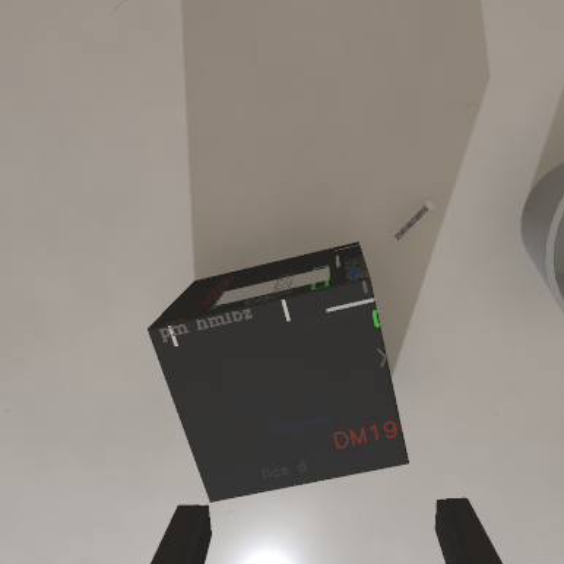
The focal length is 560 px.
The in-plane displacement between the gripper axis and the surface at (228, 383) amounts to 38 millimetres to the left and 5 millimetres up.
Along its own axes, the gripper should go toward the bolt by 51 millimetres to the right and 63 millimetres up.
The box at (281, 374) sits 84 millimetres from the gripper's fingertips.
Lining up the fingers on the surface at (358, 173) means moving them 21 millimetres to the right and 85 millimetres up.
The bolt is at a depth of 293 millimetres.
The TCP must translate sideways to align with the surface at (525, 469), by 129 millimetres to the right.
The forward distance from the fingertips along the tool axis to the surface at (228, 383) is 83 millimetres.
